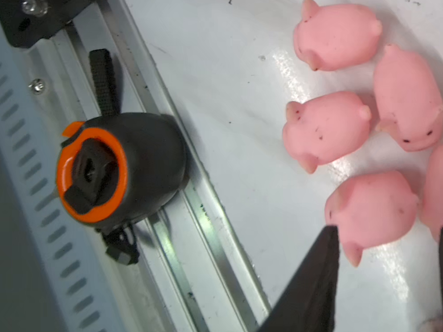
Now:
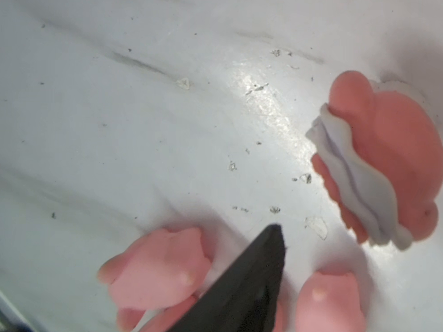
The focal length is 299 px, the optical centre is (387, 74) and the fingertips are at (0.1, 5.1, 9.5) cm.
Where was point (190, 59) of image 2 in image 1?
out of view
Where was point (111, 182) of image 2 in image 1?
out of view
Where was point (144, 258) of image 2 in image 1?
[337, 7]
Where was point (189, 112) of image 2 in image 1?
out of view
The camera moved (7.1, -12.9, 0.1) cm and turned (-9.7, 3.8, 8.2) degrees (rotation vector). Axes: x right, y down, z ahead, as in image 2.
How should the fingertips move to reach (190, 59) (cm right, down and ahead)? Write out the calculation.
Same point in image 1: out of view, so can't triangulate
Estimated depth ≈ 14.7 cm
Right of the camera = (x - centre x) · depth / focal length = (190 - 387) · 14.7 / 299 = -9.7 cm
Down from the camera = (y - centre y) · depth / focal length = (59 - 74) · 14.7 / 299 = -0.7 cm
From the fingertips = (right, down, depth) - fingertips = (-9.7, -0.7, 14.7) - (0.1, 5.1, 9.5) = (-9.8, -5.8, 5.2) cm
Would the fingertips close on that exact spot? no
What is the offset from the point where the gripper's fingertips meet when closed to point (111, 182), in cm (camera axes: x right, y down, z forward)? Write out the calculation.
Same point in image 1: out of view, so can't triangulate
Estimated depth ≈ 15.9 cm
Right of the camera ≈ -14.7 cm
Down from the camera ≈ 5.4 cm
From the fingertips = (right, down, depth) - fingertips = (-14.7, 5.4, 15.9) - (0.1, 5.1, 9.5) = (-14.8, 0.3, 6.4) cm
Would the fingertips close on that exact spot? no
